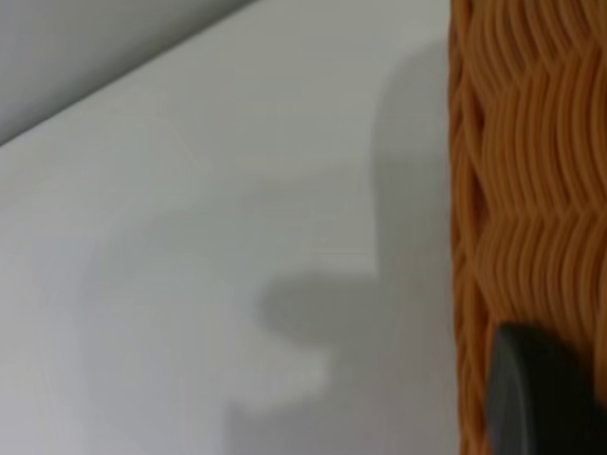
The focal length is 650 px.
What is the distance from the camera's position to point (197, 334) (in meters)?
0.320

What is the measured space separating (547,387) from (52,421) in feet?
0.909

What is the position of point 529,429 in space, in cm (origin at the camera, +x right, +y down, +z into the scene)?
(3.2, 2.9, 9.3)

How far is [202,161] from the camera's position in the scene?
341 millimetres

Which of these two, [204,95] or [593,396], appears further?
[204,95]

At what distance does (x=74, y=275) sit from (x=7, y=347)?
0.048 meters

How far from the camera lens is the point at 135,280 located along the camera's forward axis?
330 mm

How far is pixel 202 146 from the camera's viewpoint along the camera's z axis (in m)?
0.342

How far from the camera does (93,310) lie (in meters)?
0.329

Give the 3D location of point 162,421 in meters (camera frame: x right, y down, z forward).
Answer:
(-0.067, 0.093, 0.313)

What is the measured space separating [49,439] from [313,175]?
182mm

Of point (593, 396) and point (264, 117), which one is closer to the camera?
point (593, 396)

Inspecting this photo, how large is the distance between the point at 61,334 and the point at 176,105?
13.2cm

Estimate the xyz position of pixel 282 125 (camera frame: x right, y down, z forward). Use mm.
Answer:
(-11, -54, 341)

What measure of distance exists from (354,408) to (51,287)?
16.5cm

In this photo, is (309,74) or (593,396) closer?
(593,396)

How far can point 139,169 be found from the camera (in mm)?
344

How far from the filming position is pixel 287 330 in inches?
12.40

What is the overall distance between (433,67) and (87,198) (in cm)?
19.3

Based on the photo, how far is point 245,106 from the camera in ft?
1.135

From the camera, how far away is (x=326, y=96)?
0.341 m
